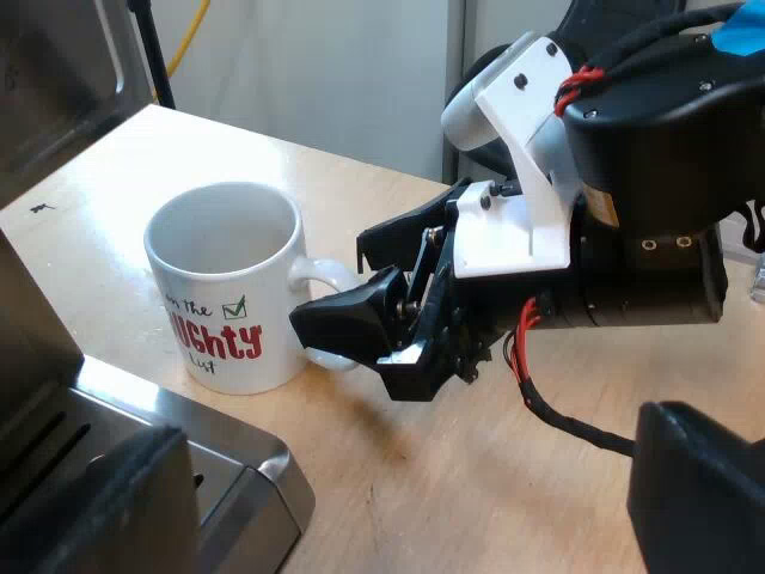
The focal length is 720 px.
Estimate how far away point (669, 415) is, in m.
0.110
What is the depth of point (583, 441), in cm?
39.1
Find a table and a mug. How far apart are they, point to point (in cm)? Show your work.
Table: at (395, 181), depth ~ 56.2 cm
Mug: at (227, 287), depth ~ 35.2 cm
Difference across the image ~ 12.0 cm
Depth difference = 56.2 - 35.2 = 21.0 cm
Total distance = sqrt(difference across the image**2 + depth difference**2) = sqrt(12.0**2 + 21.0**2) = 24.2 cm
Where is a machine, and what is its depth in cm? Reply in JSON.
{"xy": [246, 484], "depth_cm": 30.8}
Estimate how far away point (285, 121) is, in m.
1.407
